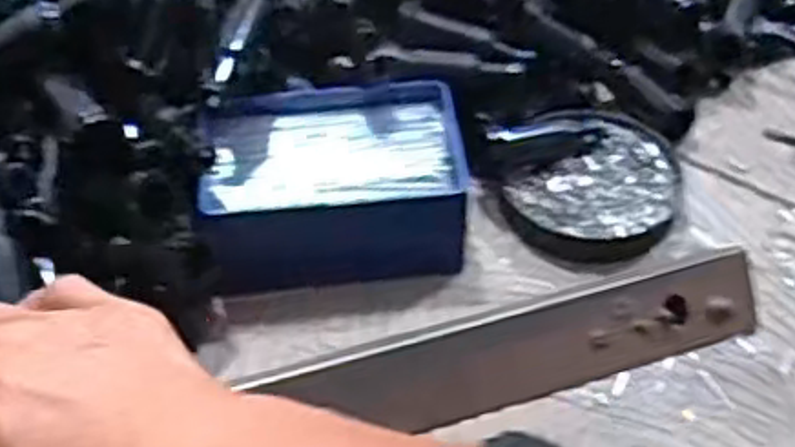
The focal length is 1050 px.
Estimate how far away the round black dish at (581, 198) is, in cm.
49.5
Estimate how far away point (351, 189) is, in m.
0.441
